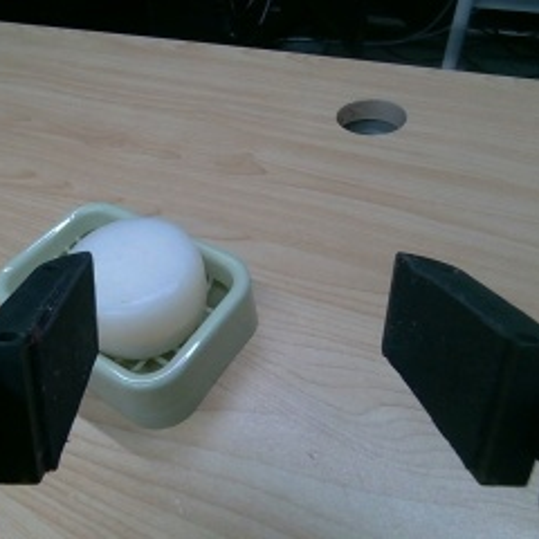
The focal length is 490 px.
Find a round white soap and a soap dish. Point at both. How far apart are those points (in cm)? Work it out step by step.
Round white soap: at (147, 257), depth ≈ 21.5 cm
Soap dish: at (153, 387), depth ≈ 19.9 cm
Offset in the image plane ≈ 5.4 cm
Depth offset = 21.5 − 19.9 = 1.6 cm
Distance = √(offset in the image plane² + depth offset²) = √(5.4² + 1.6²) = 5.6 cm
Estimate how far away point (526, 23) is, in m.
1.717
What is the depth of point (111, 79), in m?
0.465
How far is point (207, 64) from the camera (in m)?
0.457
